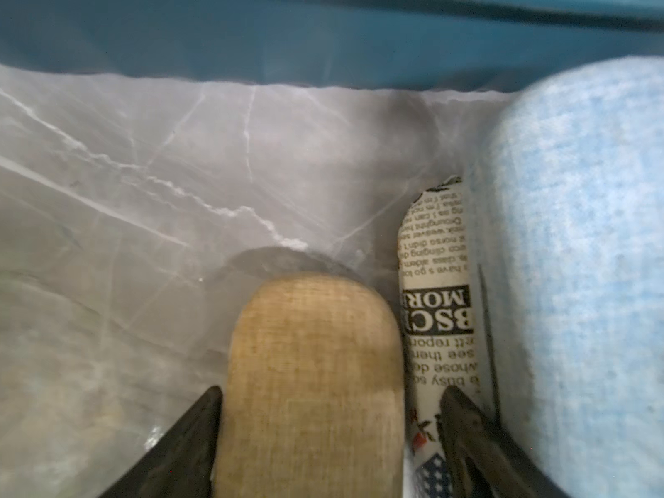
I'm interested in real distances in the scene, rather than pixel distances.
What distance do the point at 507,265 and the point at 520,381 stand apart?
0.025 metres

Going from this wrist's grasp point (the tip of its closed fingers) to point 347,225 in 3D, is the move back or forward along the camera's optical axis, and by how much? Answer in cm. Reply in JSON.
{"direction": "forward", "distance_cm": 2.7}

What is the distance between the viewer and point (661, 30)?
0.259ft

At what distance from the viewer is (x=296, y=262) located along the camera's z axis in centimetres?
11.7

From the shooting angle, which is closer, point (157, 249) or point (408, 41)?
point (408, 41)

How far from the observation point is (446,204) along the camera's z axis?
9.7 centimetres

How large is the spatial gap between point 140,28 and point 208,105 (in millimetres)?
42

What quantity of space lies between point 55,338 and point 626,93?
0.593 ft

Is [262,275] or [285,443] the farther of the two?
[262,275]

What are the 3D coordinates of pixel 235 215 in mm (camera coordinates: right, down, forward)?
(-39, -13, 113)

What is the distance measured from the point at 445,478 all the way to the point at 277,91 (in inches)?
5.74

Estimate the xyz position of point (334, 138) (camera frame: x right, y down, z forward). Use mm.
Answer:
(1, -46, 123)

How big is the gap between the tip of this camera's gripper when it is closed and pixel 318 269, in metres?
0.048

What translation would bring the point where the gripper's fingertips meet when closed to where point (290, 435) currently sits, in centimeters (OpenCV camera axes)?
(-1.2, 0.1, -1.5)

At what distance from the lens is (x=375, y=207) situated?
126 mm

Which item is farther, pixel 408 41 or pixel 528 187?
pixel 408 41

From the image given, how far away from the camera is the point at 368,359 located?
89 millimetres

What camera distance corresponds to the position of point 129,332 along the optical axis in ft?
0.340

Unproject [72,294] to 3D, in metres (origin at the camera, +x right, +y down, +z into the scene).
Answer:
(-0.094, 0.015, 0.100)

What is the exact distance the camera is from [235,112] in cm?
11.5

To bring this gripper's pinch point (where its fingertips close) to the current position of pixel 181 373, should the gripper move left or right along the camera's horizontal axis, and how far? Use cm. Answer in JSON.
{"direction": "left", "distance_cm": 5.7}

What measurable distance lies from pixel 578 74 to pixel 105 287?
0.155m

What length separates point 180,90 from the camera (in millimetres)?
111

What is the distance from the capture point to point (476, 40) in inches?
3.26

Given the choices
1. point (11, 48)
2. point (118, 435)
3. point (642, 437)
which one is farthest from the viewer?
point (118, 435)

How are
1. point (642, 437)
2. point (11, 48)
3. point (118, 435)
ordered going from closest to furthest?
point (642, 437) → point (11, 48) → point (118, 435)

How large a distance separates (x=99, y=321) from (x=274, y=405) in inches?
2.87
